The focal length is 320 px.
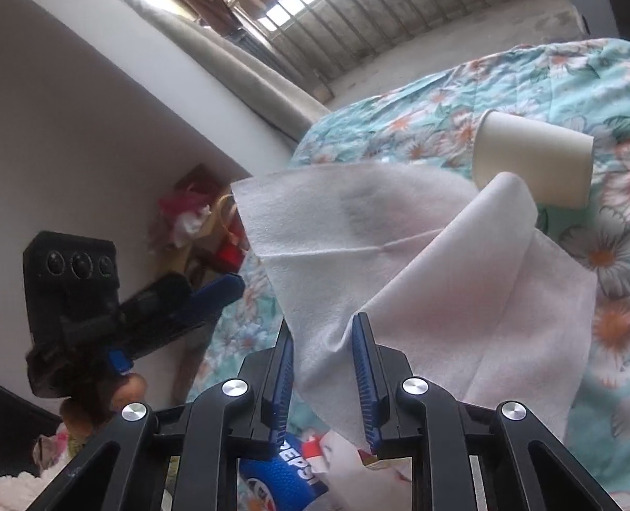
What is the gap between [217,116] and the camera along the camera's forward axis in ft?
4.180

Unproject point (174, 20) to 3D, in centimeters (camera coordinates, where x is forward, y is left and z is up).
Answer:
(109.3, 64.8, 106.3)

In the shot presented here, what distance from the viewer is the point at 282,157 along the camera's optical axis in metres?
1.533

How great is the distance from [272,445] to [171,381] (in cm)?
182.6

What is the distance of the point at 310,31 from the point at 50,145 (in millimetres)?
1936

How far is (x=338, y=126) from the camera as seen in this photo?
521 mm

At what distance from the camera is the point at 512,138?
184mm

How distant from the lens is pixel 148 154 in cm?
132.2

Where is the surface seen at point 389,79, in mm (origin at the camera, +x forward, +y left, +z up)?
(1718, -443, 1058)

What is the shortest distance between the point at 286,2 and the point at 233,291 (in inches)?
98.05

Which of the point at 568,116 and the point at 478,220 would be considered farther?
the point at 568,116

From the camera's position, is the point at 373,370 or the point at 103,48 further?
the point at 103,48

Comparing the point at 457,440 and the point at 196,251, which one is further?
the point at 196,251

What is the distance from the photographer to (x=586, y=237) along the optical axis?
6.88 inches

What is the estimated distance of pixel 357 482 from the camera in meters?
0.131

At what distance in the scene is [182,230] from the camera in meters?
1.349

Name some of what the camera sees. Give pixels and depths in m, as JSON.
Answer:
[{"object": "paper cup", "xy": [534, 165], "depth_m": 0.178}, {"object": "white plastic sheet", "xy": [421, 280], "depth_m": 0.134}, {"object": "Pepsi bottle", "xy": [289, 475], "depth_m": 0.186}]

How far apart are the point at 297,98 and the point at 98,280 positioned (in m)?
1.536
